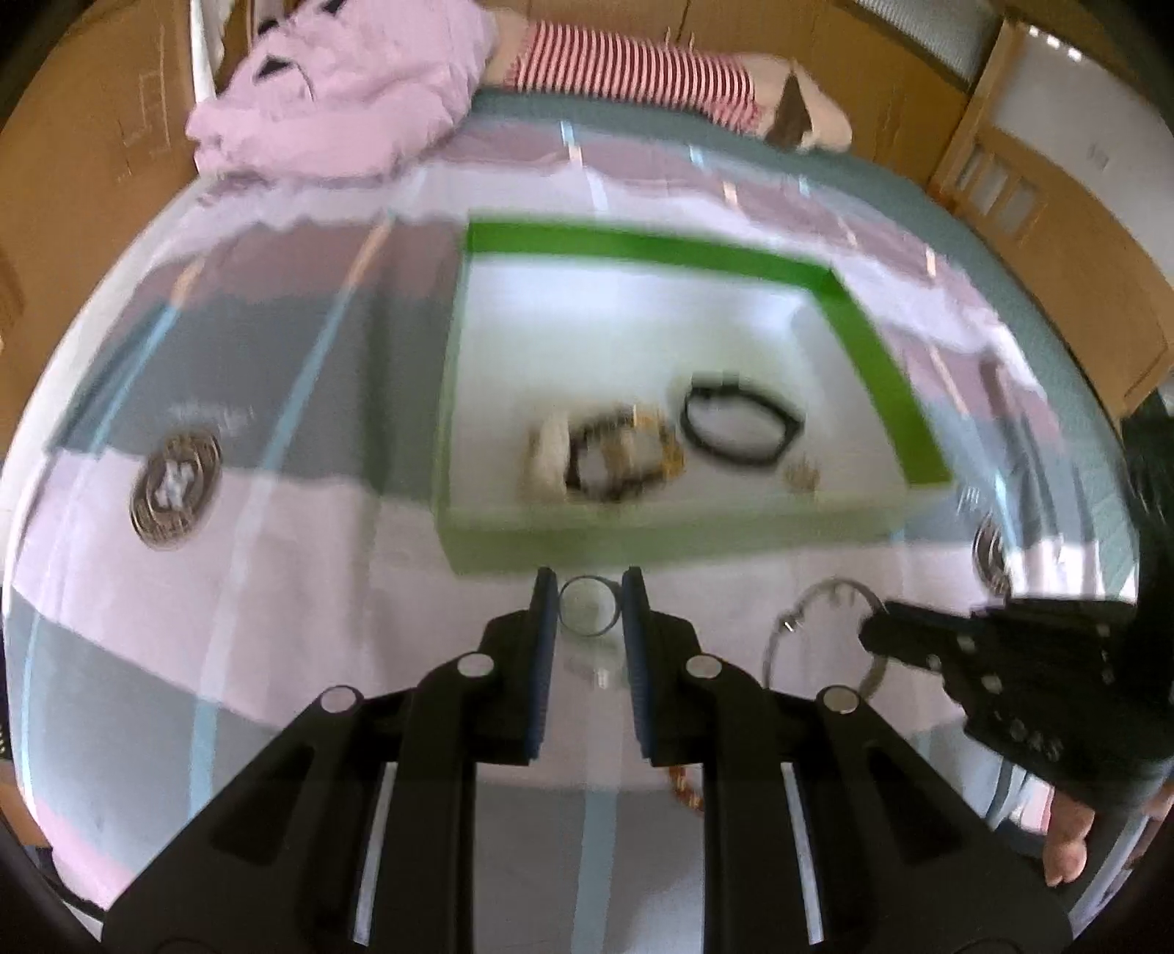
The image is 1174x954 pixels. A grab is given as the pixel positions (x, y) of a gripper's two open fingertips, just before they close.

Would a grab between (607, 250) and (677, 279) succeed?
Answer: No

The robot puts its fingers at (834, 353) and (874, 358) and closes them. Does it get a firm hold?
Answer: Yes

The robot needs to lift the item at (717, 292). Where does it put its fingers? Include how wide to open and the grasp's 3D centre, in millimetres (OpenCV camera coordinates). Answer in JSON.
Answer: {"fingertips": [[733, 495], [748, 576]], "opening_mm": 40, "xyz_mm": [70, 30, 195]}

